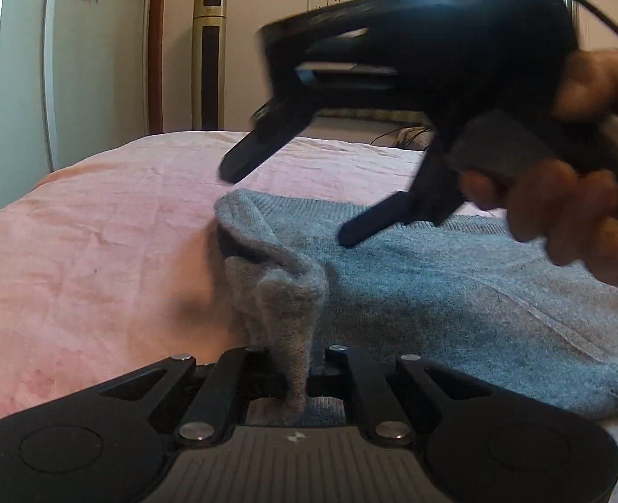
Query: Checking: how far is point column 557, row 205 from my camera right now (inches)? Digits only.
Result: 3.7
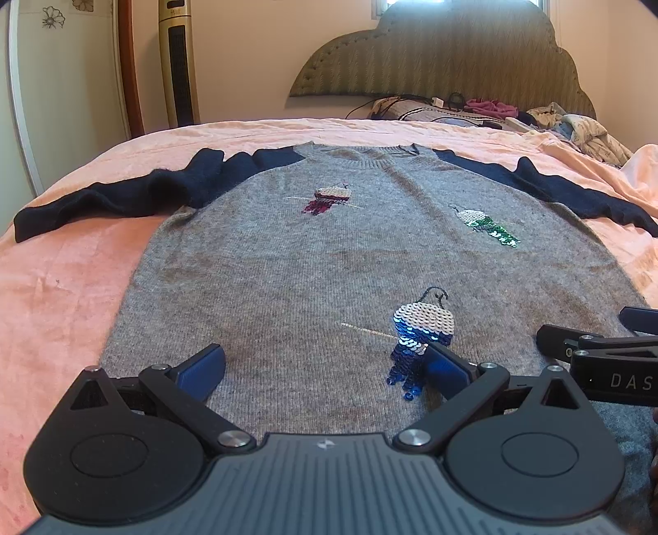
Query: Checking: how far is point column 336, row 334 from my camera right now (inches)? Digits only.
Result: 6.0
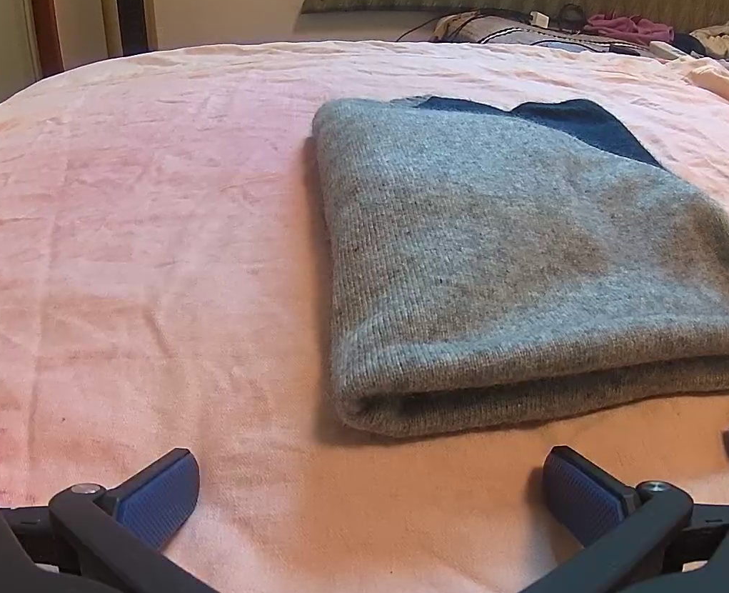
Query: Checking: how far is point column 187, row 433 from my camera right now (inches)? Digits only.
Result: 5.9
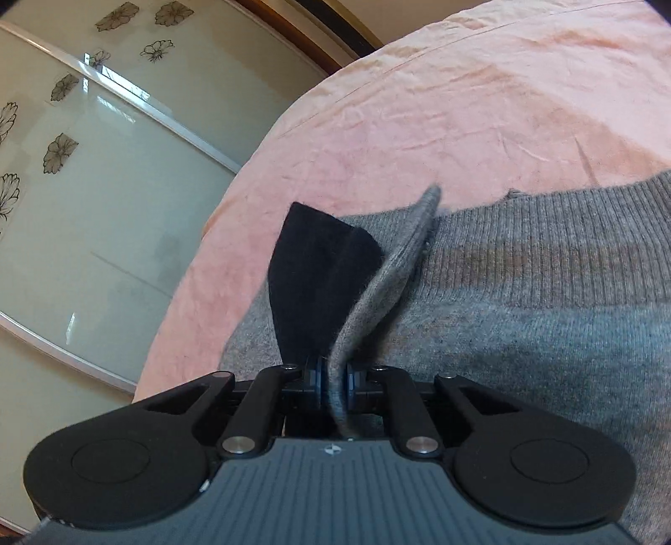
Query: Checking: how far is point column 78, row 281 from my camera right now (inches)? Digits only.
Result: 24.8
